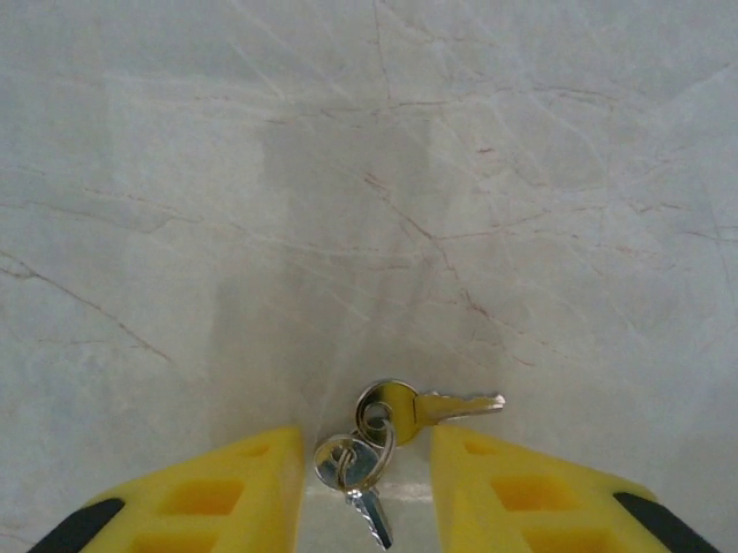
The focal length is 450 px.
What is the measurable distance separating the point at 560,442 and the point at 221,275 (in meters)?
0.08

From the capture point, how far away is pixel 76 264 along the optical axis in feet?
0.27

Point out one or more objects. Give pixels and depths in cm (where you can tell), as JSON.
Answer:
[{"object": "silvery ring", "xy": [390, 438]}, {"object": "shiny brass-coloured metal key", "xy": [453, 404], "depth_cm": 9.2}]

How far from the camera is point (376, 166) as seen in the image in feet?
0.27

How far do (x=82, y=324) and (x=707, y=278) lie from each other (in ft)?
0.40

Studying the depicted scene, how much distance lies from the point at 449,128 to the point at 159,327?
6.6cm

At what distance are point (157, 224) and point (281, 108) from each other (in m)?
0.03

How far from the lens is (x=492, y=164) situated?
0.08 meters

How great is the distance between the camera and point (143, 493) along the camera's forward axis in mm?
65

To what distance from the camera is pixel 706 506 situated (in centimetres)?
10.2

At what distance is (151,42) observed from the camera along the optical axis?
0.07m

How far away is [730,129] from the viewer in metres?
0.08

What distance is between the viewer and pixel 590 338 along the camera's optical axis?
91 millimetres

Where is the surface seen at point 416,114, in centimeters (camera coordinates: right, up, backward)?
(1.0, 2.9, -7.9)

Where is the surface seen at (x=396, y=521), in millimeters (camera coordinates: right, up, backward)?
(7, -54, -99)
